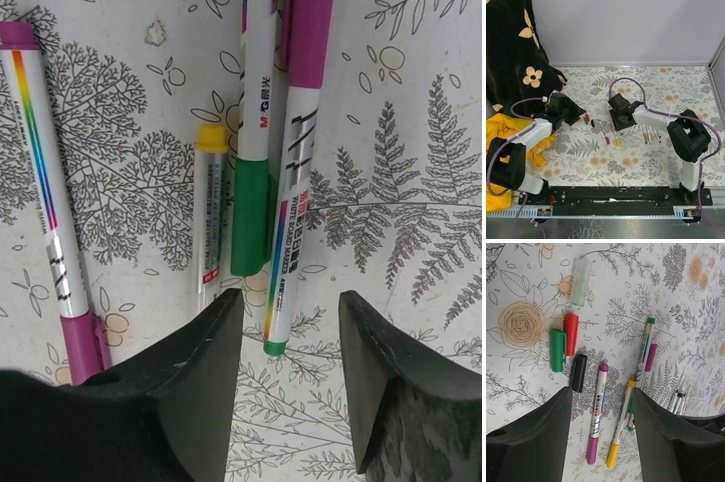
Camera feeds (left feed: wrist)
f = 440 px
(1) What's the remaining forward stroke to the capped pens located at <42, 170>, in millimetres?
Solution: 27 millimetres.
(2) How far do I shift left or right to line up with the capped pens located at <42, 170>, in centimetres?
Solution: 8.1 centimetres to the left.
